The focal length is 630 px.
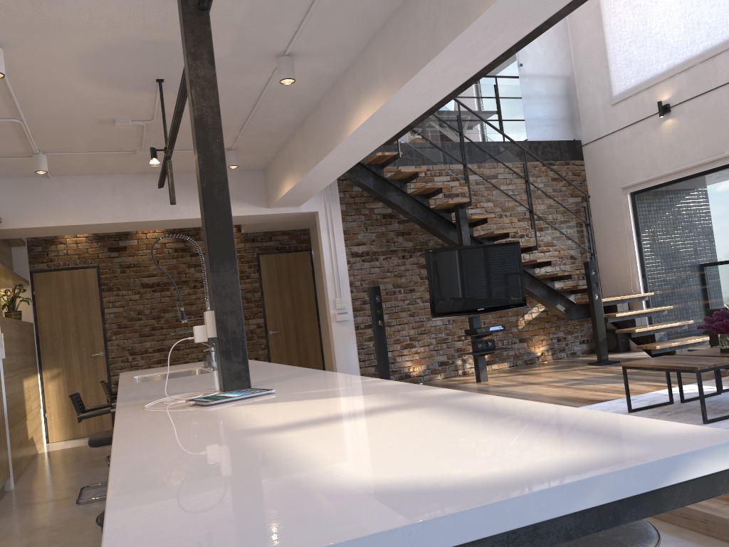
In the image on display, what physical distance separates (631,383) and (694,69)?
3.77m

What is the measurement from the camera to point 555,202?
7382 millimetres

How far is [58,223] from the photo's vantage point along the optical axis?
6358 mm

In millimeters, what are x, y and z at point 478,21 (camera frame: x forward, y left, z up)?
(2962, -536, 1230)

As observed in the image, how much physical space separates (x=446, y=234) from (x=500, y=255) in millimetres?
711

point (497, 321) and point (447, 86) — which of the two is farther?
point (497, 321)

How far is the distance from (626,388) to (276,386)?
3.10 metres

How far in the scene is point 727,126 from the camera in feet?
22.1

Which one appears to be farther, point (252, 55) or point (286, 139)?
point (286, 139)

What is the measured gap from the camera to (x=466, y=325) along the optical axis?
7919 mm

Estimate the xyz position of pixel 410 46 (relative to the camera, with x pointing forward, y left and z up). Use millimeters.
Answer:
(3584, -261, 1342)

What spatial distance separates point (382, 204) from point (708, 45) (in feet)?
13.0

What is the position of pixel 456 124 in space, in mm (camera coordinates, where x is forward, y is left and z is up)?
(6991, -1021, 1759)

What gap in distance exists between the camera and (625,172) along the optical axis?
26.7 ft

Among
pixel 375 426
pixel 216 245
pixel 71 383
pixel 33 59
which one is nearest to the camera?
pixel 375 426

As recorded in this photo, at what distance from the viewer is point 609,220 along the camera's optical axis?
27.8 feet

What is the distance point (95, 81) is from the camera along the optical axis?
4.20 m

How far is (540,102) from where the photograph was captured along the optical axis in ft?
28.0

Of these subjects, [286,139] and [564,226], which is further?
[564,226]

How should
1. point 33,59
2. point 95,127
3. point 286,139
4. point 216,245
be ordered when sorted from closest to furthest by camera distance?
point 216,245 → point 33,59 → point 95,127 → point 286,139

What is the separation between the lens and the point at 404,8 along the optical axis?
3.61m

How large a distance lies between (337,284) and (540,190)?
2595mm

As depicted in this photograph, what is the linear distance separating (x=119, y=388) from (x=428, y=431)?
7.64 feet
